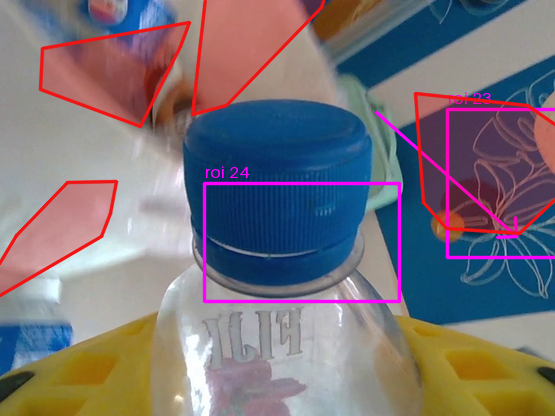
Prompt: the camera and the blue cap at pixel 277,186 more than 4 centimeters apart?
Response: Yep

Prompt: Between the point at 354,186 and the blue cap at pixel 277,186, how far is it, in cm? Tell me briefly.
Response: I get 1.8 centimeters.

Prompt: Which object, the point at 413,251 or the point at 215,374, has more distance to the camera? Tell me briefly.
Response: The more distant is the point at 413,251.

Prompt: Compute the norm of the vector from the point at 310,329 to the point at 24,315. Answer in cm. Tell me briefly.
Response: Roughly 31.8 centimeters.

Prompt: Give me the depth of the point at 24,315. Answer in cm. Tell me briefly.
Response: Maybe 29.3 centimeters.

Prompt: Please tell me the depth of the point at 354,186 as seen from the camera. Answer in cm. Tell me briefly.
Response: 7.4 centimeters from the camera.

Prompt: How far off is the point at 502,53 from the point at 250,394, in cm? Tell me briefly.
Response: My estimate is 75.5 centimeters.

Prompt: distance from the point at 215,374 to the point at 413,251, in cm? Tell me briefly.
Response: The distance is about 70.9 centimeters.

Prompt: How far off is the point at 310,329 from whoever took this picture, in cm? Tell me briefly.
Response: The camera is 8.1 centimeters from the point at 310,329.

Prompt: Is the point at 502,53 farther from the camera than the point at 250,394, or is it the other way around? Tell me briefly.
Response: The point at 502,53, by depth.

